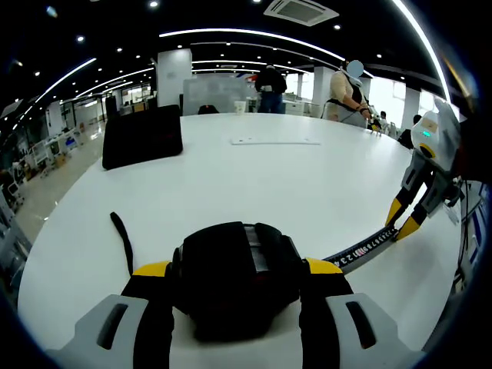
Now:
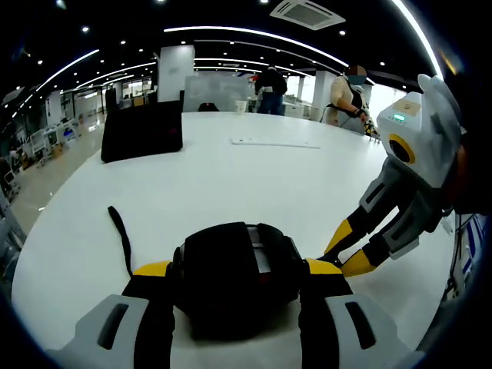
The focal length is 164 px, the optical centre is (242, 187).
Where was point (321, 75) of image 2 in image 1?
[319, 71]
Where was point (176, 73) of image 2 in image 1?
[174, 77]
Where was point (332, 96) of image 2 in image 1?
[332, 92]
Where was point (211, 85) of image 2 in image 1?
[210, 87]
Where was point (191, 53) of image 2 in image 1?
[188, 56]
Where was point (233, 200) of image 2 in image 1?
[233, 200]
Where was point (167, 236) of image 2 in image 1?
[168, 237]
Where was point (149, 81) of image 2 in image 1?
[148, 87]
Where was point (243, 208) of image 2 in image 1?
[243, 208]
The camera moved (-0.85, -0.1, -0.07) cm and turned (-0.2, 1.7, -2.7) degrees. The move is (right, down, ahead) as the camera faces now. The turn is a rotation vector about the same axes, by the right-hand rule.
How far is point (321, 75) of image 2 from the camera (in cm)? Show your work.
Match in image 1: (319, 71)
Lens distortion: too large to triangulate
Depth ≈ 432.9 cm
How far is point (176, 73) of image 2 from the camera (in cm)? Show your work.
Match in image 1: (174, 77)
Lens distortion: too large to triangulate
Depth ≈ 333.3 cm
